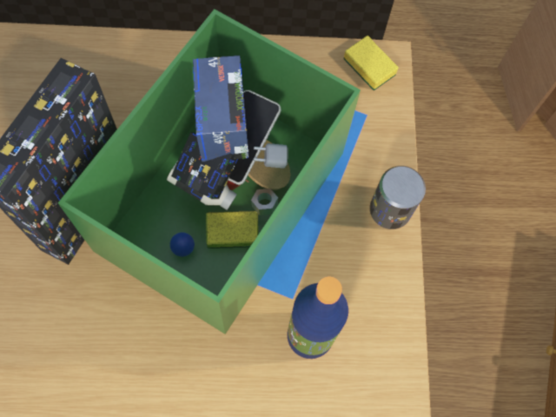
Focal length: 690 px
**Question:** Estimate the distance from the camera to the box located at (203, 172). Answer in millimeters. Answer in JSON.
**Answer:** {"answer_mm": 1041}

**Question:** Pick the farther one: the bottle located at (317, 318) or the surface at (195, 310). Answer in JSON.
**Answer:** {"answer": "surface at (195, 310)"}

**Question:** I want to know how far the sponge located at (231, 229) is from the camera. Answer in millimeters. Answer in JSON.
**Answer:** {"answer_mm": 1140}

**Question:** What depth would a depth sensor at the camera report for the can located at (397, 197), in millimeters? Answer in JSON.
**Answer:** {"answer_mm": 1083}

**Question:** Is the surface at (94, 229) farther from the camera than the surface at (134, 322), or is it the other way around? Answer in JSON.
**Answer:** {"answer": "surface at (134, 322)"}

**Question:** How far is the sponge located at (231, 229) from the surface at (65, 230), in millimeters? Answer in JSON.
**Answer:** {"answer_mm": 259}

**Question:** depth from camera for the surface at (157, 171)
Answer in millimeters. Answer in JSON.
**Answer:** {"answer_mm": 1199}

